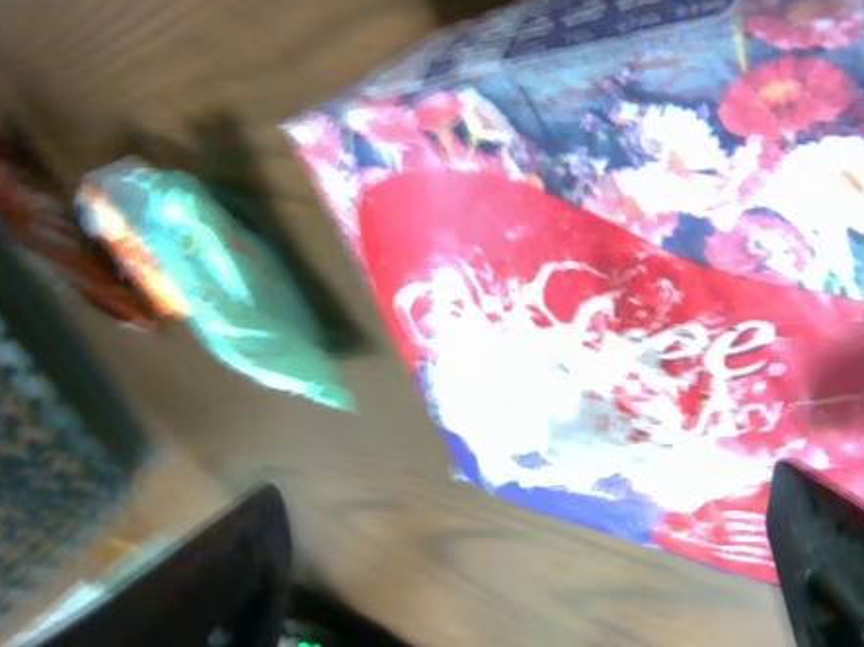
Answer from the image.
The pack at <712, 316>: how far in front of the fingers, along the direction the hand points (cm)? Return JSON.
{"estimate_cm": 1.5}

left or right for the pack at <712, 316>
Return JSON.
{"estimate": "right"}

